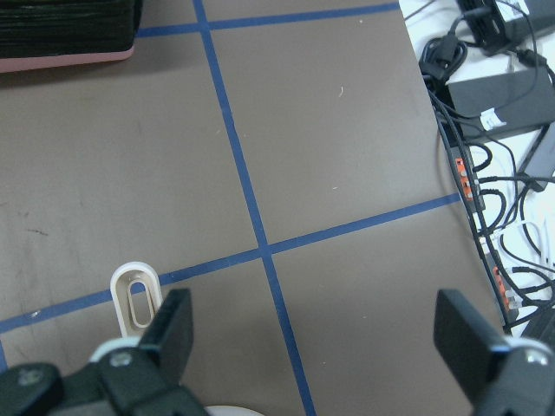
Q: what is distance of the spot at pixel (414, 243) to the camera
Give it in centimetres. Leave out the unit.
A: 42.5
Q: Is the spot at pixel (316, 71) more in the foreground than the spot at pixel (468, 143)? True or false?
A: True
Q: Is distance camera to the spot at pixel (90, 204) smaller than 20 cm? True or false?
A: False
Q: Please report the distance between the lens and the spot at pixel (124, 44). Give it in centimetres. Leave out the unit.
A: 36.2
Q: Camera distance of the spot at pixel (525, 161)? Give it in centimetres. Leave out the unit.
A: 59.1
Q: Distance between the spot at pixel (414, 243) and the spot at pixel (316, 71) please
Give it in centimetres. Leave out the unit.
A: 21.5
